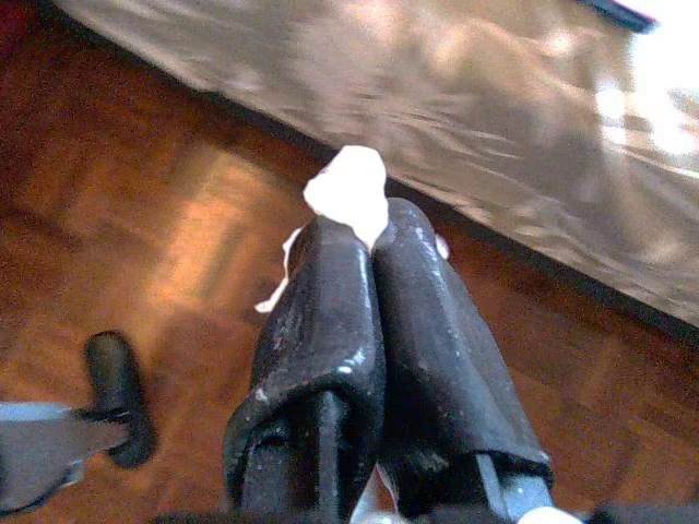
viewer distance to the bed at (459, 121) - 0.320 m
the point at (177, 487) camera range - 0.675 m
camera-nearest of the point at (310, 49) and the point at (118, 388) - the point at (310, 49)
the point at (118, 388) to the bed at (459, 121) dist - 0.562 m
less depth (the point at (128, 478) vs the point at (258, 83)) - the point at (258, 83)
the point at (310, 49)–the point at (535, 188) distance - 0.212 m
